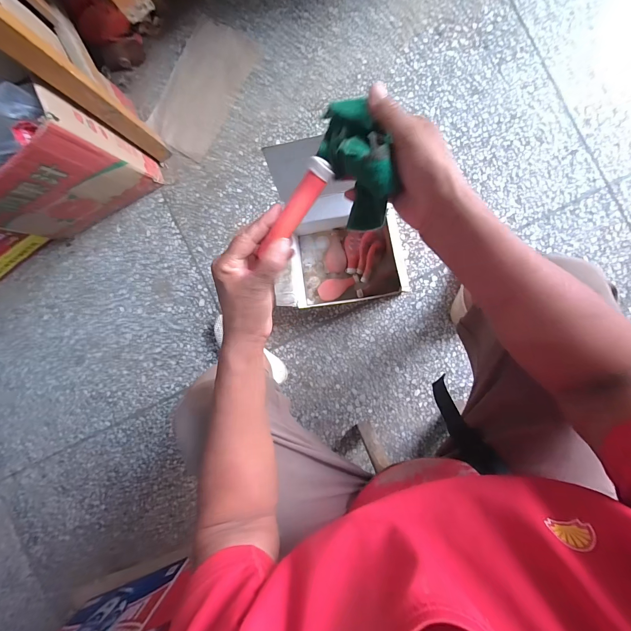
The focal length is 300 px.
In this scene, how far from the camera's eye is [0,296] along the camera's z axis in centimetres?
92.8

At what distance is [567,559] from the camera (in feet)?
0.56

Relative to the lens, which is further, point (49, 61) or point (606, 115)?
point (606, 115)

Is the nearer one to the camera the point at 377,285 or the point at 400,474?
the point at 400,474

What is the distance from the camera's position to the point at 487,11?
0.71 metres

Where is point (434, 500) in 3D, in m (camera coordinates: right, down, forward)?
(0.108, 0.168, 0.273)

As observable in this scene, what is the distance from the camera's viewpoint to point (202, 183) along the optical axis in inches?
32.35

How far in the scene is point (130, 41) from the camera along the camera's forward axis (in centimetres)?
81.6

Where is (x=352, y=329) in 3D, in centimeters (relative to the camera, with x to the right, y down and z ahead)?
(9.5, 3.7, 77.9)

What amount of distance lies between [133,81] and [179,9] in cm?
22.1

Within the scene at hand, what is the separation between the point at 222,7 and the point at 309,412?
1.11 meters

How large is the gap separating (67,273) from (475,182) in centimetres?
115.0

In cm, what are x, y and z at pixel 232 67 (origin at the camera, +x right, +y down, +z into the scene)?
(-21.8, -64.8, 78.3)

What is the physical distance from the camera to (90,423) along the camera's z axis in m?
0.91

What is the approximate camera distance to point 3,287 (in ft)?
3.05

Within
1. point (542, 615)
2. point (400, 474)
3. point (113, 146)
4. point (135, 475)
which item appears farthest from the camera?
point (135, 475)

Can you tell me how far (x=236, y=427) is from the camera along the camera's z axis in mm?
314

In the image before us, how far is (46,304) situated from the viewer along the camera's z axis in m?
0.90

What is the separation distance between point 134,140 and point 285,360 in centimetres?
65.3

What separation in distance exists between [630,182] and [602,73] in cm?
25.4

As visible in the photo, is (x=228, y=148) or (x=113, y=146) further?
(x=228, y=148)

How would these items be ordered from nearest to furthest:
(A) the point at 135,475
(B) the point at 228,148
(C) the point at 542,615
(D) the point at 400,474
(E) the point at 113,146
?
(C) the point at 542,615
(D) the point at 400,474
(E) the point at 113,146
(B) the point at 228,148
(A) the point at 135,475

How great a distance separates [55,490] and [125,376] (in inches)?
18.23
